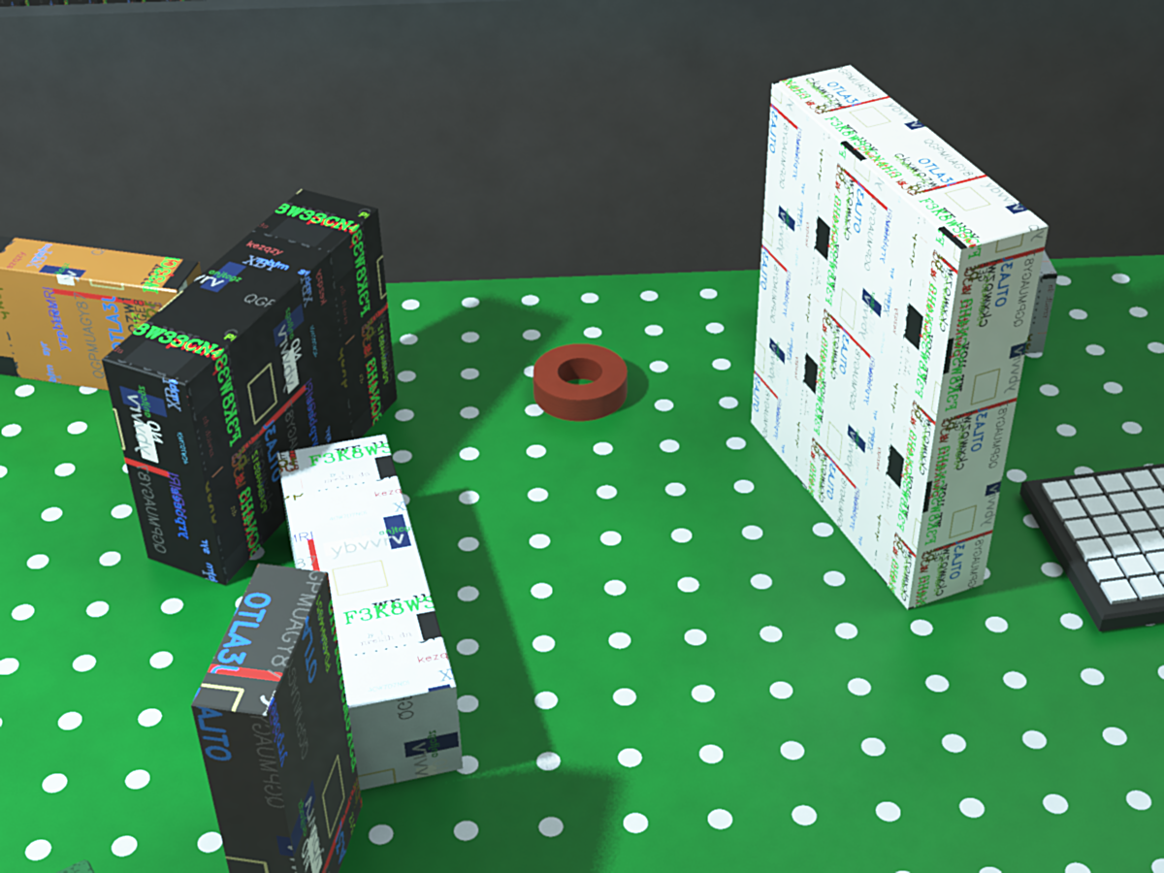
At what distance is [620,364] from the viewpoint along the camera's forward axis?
1227mm

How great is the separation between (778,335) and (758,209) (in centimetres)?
48.9

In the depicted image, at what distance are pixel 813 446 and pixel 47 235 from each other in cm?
80.7

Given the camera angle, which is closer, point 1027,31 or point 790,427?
point 790,427

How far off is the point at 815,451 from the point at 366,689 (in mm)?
356

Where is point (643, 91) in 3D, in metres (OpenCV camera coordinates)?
(0.054, -0.303, 1.510)

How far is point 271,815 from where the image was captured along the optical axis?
0.81 meters

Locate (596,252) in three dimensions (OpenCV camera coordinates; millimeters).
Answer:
(13, -172, 1612)

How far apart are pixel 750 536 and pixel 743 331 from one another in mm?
229

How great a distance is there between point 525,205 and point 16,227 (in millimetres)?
464

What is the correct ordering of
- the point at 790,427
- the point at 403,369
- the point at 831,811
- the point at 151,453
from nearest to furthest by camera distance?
the point at 831,811, the point at 151,453, the point at 790,427, the point at 403,369

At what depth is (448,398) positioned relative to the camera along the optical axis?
4.036ft

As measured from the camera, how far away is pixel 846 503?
109.7 centimetres

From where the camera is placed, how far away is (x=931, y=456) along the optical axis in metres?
0.98

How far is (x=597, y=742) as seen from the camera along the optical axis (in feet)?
3.21

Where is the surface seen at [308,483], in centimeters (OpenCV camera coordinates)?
(-16.7, 2.9, 105.3)

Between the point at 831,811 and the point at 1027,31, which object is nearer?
the point at 831,811

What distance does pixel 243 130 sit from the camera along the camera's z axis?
4.973 feet

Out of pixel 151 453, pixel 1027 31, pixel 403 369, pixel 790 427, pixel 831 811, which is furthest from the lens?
pixel 1027 31

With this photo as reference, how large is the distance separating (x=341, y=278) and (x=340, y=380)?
0.07m

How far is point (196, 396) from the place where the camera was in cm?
99.5

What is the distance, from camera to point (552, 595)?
3.516 feet
